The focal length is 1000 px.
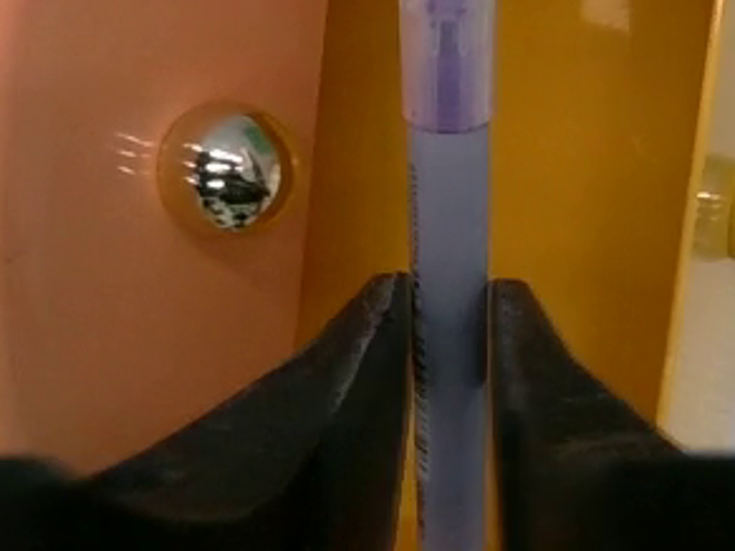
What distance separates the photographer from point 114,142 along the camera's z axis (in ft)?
0.510

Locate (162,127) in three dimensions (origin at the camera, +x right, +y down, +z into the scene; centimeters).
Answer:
(-3.3, -2.4, 16.3)

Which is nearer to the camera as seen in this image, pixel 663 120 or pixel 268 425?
pixel 268 425

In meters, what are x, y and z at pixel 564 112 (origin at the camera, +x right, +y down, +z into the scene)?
(0.050, -0.041, 0.245)

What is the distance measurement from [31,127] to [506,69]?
0.141m

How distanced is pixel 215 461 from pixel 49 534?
0.042m

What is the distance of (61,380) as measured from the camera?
0.513 ft

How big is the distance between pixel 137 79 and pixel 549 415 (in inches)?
3.71

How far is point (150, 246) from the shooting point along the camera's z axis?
0.166 m

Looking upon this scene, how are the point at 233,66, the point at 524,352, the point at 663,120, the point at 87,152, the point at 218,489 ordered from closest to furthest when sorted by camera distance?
1. the point at 218,489
2. the point at 524,352
3. the point at 87,152
4. the point at 233,66
5. the point at 663,120

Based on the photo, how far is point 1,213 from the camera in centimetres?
14.2

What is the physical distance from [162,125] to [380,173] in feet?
0.320

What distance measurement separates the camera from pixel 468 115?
13.0 cm

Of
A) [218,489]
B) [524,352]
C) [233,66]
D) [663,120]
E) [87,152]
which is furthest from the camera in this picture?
[663,120]

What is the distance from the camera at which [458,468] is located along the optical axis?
0.158 meters

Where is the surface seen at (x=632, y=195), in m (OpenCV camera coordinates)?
(0.065, -0.020, 0.239)

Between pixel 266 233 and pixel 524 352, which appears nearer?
pixel 524 352

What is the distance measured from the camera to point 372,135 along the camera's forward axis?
25.4 cm

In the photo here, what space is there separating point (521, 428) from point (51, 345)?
0.087 m

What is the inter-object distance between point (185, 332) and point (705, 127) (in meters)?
0.096

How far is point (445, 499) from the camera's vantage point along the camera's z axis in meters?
0.161

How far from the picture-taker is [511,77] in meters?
0.251
